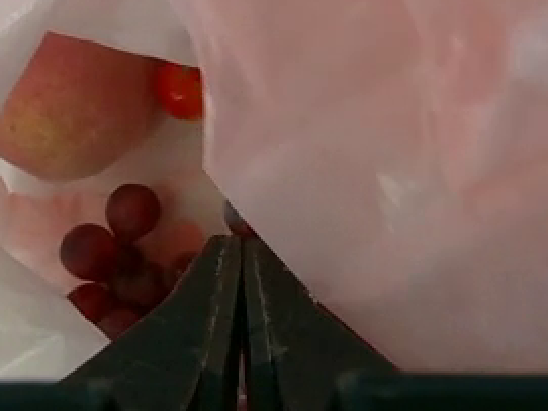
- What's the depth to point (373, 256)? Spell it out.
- six inches
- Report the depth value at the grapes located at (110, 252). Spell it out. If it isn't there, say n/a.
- eleven inches
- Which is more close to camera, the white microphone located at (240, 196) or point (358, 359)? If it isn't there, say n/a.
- n/a
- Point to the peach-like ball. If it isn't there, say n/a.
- (69, 108)
